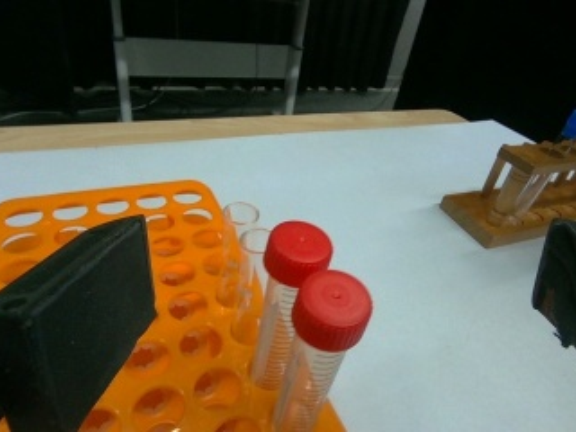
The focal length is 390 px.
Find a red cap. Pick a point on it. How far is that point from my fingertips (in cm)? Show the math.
Where the fingertips would meet: pixel (342, 239), depth ≈ 11.2 cm
Red cap: pixel (333, 301), depth ≈ 10.2 cm
Ahead = object depth - fingertip depth = 10.2 - 11.2 = -1.0 cm
Right of the fingertips ≈ -0.3 cm
Down from the fingertips ≈ 1.6 cm
Distance = √(ahead² + right² + down²) = √((-1.0)² + (-0.3)² + 1.6²) = 1.9 cm
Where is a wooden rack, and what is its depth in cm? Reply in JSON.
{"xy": [506, 218], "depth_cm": 36.4}
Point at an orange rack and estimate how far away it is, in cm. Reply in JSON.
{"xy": [180, 389], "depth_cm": 15.1}
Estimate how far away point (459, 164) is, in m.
0.490
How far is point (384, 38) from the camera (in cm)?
250.2
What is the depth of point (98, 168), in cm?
34.6
